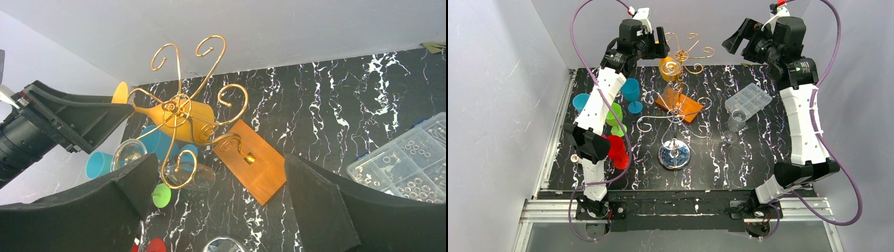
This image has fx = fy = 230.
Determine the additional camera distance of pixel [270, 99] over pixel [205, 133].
225mm
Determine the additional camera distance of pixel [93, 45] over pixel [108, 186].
659mm
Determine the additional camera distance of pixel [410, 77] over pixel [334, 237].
409mm
